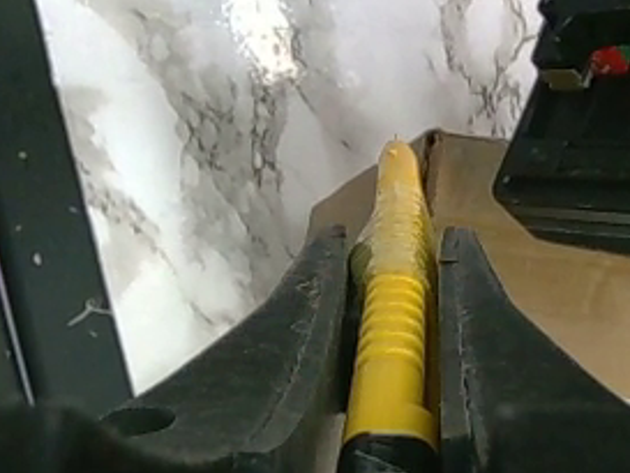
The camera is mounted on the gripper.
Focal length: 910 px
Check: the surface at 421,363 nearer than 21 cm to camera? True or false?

true

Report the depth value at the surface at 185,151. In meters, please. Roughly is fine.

0.40 m

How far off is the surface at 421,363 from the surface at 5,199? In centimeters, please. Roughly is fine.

31 cm

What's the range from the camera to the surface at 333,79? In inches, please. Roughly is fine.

16 in

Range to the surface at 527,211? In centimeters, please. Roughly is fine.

17 cm

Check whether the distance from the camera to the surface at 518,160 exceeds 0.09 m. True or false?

true

